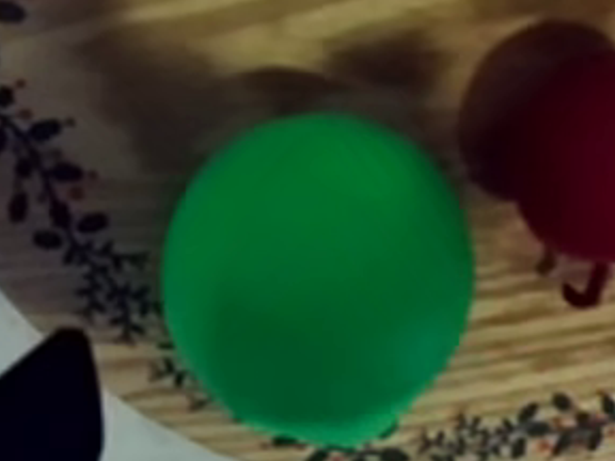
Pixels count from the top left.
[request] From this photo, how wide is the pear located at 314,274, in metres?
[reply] 0.065 m
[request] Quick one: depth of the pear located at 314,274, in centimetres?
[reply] 15.7 cm
